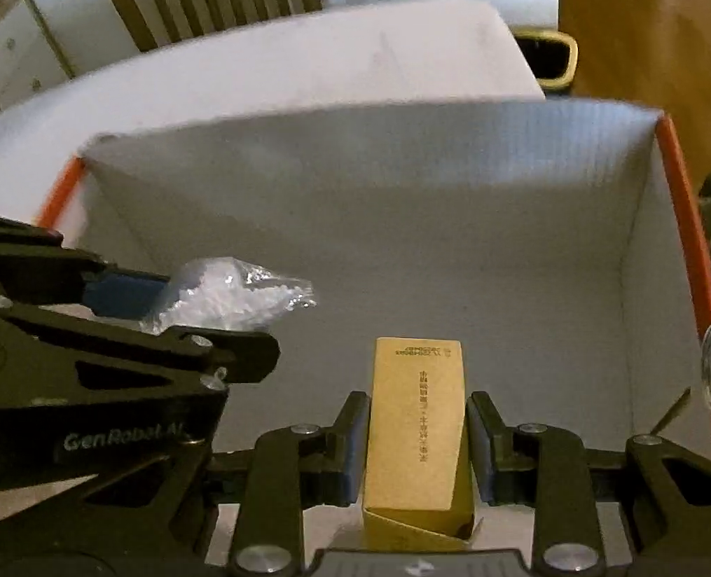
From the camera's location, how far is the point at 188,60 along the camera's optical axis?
468 millimetres

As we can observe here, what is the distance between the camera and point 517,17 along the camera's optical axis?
43.74 inches

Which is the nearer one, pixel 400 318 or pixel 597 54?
pixel 400 318

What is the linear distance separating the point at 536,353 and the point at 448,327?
0.045 m

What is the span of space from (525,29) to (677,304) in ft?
3.932

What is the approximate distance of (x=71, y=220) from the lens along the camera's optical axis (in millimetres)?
232

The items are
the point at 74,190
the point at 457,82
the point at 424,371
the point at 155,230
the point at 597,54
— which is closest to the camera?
the point at 424,371

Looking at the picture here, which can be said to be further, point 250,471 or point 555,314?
point 555,314

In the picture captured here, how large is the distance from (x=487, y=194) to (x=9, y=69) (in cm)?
121.6

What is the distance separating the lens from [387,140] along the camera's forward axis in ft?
0.669

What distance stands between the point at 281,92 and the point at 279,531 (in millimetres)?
385

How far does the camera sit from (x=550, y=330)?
0.777 ft

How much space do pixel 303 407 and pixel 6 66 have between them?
3.864 feet

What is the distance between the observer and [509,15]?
110.8cm

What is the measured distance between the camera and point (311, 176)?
0.228m

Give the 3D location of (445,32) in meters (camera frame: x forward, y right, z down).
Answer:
(0.397, 0.071, -0.215)

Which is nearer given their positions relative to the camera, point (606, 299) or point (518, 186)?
point (518, 186)

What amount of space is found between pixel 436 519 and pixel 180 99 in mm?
421

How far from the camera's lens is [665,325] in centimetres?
15.8

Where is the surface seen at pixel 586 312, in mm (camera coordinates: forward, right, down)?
(236, 111, 12)

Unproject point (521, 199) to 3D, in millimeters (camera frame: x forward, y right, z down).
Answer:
(216, 71, -38)

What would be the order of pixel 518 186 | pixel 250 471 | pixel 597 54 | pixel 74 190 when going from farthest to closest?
pixel 597 54
pixel 74 190
pixel 518 186
pixel 250 471

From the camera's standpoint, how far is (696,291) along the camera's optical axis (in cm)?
12.9
